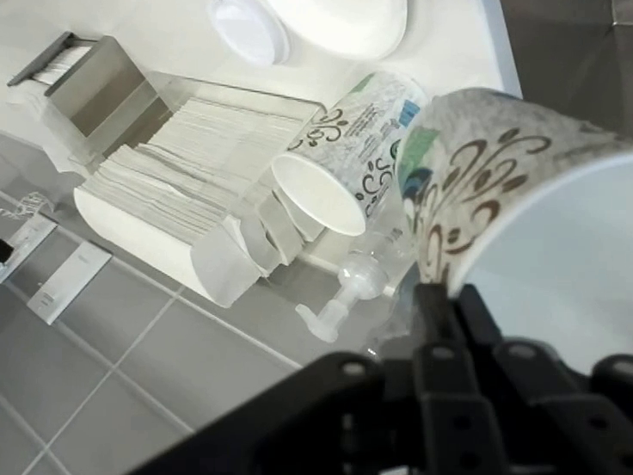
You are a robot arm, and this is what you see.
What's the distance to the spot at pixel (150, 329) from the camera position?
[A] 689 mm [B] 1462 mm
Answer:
[A] 689 mm
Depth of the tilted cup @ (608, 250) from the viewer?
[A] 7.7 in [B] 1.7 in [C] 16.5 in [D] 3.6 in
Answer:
[A] 7.7 in
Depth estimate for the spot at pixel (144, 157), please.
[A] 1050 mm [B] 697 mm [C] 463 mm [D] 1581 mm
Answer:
[B] 697 mm
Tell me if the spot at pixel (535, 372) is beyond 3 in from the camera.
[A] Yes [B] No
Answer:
[A] Yes
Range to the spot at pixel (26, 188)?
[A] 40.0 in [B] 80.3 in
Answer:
[A] 40.0 in
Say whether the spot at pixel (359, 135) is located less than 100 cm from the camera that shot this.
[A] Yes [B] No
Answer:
[A] Yes
